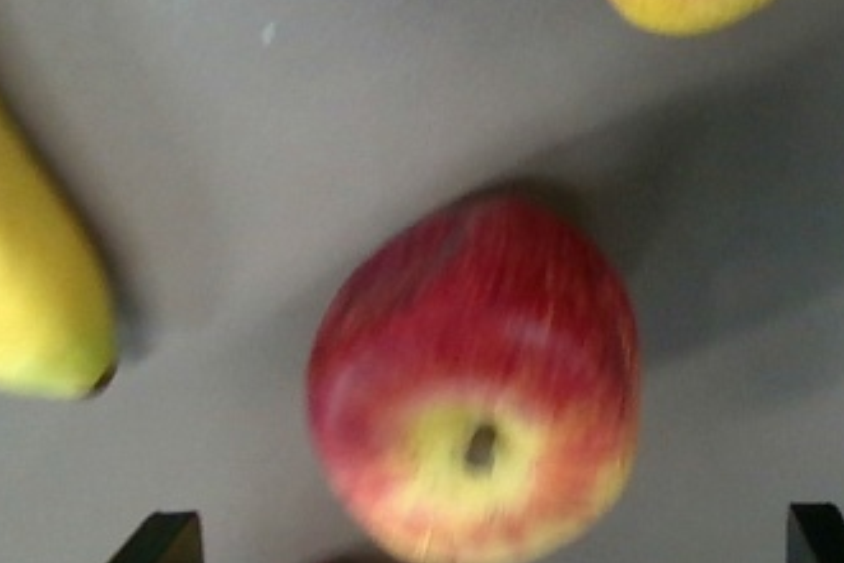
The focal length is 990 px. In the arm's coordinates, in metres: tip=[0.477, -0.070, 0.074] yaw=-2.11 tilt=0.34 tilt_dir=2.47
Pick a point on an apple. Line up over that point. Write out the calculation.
Apple: at (475, 383)
Going straight down, the gripper lands at: (514, 436)
Offset right in the picture ≈ -0.007 m
Offset up in the picture ≈ 0.011 m
Picture right, in the arm's axes = (cos(yaw), sin(yaw)) = (cos(-2.11), sin(-2.11)) = (-0.513, -0.858)
Picture up, in the arm's axes = (-sin(yaw), cos(yaw)) = (0.858, -0.513)
Move = offset right * picture right + offset up * picture up = -0.007 * (-0.513, -0.858) + 0.011 * (0.858, -0.513) = (0.013, 0.000) m
Target = tip + move = (0.477, -0.070) + (0.013, 0.000) = (0.490, -0.070) m
Distance to move = sqrt(0.013^2 + 0.000^2) = 0.013 m
Lined up before the move (within 0.02 m)? 0.013 < 0.02, so yes
